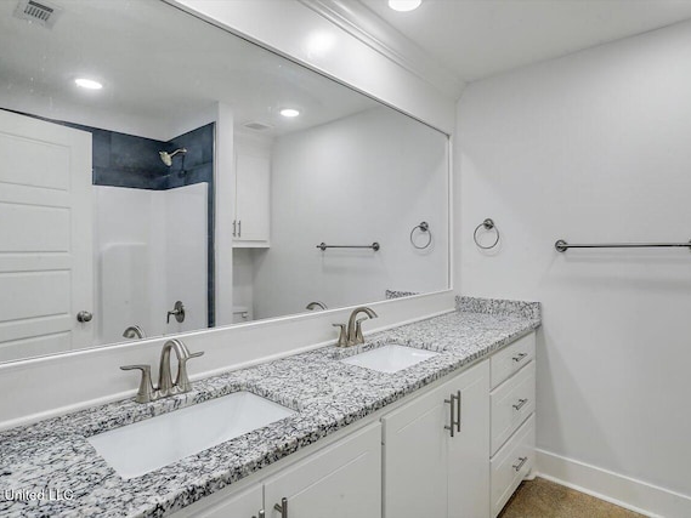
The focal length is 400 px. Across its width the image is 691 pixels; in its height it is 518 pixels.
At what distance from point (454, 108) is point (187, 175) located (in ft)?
6.30

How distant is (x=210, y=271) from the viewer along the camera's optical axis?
145cm

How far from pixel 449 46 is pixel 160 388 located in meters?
2.07

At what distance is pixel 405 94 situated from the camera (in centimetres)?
217

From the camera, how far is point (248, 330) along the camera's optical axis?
146 cm

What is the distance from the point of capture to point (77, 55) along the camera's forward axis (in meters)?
1.10

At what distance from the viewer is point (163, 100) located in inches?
50.3

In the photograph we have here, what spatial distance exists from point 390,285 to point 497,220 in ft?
2.76

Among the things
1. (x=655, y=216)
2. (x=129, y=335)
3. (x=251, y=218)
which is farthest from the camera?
(x=655, y=216)

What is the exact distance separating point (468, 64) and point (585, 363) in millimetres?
1816

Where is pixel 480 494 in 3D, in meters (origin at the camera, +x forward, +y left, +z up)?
(1.70, -0.58, -1.00)

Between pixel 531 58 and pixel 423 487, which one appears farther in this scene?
pixel 531 58

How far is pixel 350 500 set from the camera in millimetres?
1053

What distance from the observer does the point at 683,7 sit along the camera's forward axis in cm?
175

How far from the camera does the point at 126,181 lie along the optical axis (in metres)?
1.21

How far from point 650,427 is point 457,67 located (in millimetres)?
2196

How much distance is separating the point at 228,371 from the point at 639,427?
2048 millimetres

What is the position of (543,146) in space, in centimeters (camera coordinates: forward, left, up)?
(229, -114, 65)

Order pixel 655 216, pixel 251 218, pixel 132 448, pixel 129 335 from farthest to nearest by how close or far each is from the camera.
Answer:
pixel 655 216, pixel 251 218, pixel 129 335, pixel 132 448

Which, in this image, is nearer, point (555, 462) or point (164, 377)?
point (164, 377)

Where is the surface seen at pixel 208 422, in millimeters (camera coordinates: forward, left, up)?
(1181, 399, -477)

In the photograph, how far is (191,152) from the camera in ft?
4.44

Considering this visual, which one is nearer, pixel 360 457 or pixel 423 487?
pixel 360 457
